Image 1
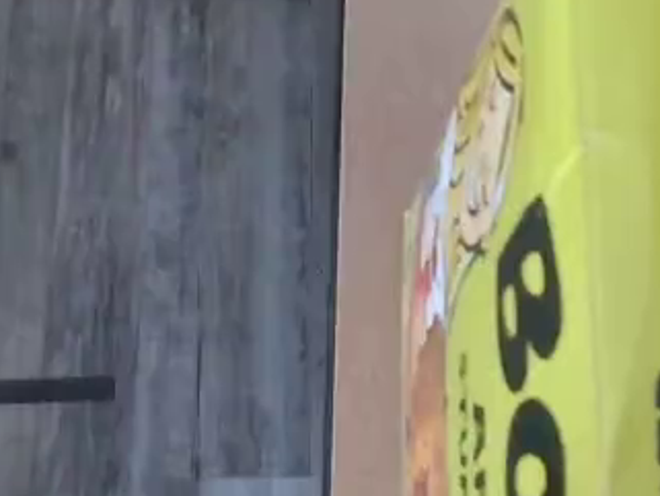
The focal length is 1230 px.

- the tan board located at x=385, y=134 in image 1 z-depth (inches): 11.5
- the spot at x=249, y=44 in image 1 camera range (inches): 42.7
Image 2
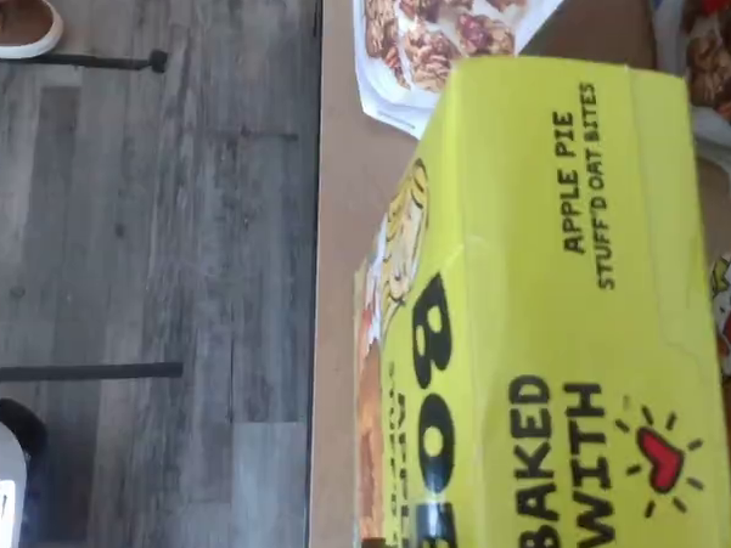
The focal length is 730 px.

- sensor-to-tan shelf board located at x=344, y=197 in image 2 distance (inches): 11.7
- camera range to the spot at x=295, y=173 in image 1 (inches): 41.4
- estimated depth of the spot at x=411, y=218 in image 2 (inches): 6.7
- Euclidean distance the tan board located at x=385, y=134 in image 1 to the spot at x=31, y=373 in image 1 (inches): 29.9
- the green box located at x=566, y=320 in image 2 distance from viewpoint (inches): 5.0
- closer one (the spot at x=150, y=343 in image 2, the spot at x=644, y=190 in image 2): spot at x=644, y=190 in image 2
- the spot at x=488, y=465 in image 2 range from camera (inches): 4.7
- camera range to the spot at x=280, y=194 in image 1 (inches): 41.1
